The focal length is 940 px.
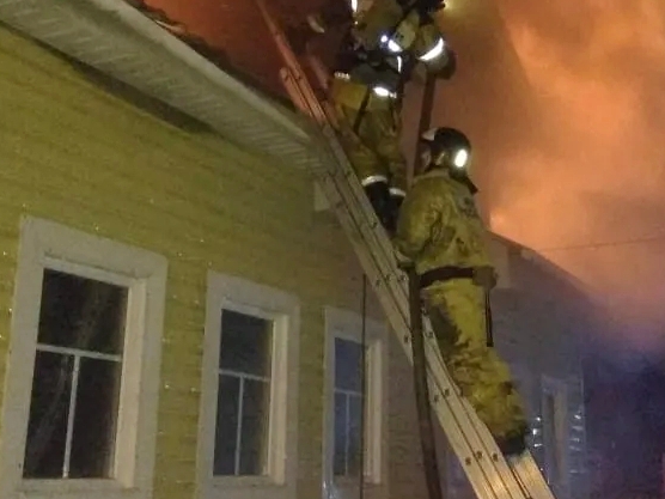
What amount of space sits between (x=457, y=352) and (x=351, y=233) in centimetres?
110

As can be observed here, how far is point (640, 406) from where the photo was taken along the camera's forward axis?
33.9 metres

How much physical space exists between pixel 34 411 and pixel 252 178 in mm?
2243

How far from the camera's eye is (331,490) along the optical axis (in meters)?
6.61

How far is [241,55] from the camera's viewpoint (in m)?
9.09

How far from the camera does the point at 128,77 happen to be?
5.25 m

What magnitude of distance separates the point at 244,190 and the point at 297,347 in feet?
3.70

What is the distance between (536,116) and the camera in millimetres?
15391

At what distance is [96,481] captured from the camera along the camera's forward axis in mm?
4850

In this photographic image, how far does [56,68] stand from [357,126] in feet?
5.59

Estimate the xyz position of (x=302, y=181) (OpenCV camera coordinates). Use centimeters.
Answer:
(-21, -49, 680)

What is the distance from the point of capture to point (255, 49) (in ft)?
30.2

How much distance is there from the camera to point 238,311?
608cm

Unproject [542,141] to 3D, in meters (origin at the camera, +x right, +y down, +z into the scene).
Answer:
(3.57, -1.84, 15.63)

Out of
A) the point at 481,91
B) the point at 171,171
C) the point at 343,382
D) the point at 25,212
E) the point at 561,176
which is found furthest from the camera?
the point at 561,176

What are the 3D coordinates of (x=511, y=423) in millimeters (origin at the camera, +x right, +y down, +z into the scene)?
(883, 856, 4581)

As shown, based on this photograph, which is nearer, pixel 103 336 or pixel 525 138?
pixel 103 336

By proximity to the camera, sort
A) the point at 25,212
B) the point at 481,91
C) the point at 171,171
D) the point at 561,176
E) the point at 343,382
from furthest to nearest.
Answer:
the point at 561,176, the point at 481,91, the point at 343,382, the point at 171,171, the point at 25,212

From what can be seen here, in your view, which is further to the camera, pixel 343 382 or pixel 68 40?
pixel 343 382

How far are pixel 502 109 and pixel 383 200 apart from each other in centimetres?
953

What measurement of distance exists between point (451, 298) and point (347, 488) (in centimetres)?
249

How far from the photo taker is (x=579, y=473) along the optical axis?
11560 millimetres
